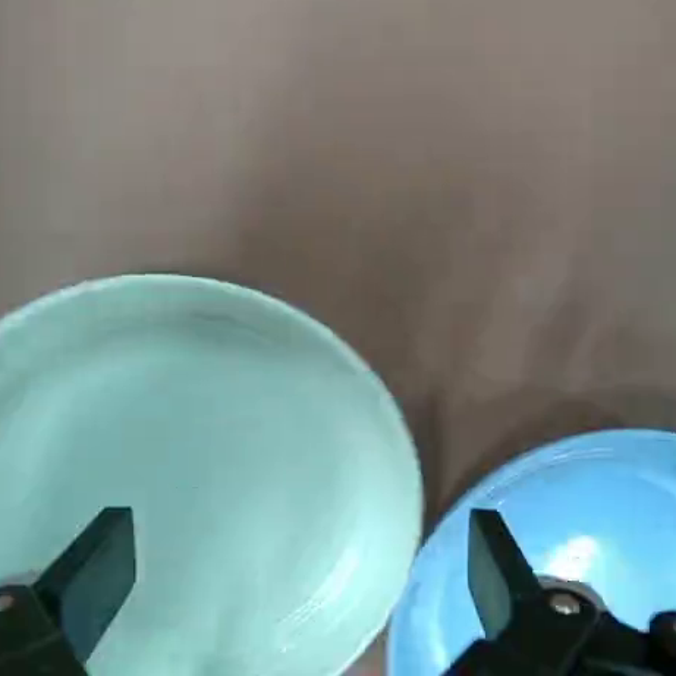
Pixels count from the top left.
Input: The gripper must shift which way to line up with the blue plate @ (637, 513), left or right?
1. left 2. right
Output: 2.
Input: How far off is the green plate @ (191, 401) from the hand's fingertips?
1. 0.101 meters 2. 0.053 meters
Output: 1.
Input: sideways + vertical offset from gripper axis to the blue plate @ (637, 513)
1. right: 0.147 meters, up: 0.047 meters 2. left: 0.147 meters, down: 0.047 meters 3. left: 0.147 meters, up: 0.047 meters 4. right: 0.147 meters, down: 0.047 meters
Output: 4.
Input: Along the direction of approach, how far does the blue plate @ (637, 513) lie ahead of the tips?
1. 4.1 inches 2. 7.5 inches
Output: 1.
